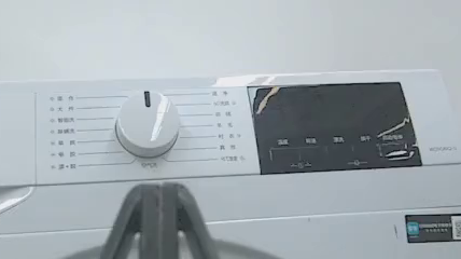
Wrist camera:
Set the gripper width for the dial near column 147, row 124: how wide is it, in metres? 0.057 m.
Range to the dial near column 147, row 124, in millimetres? 466 mm.
